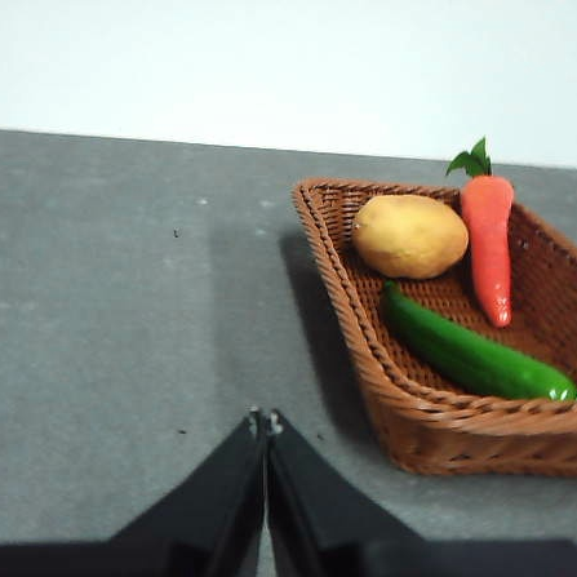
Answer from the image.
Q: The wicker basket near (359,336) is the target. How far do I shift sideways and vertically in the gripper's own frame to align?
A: right: 46 mm, down: 41 mm
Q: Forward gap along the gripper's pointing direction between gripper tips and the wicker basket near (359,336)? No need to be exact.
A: about 151 mm
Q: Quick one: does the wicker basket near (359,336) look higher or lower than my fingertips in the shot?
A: higher
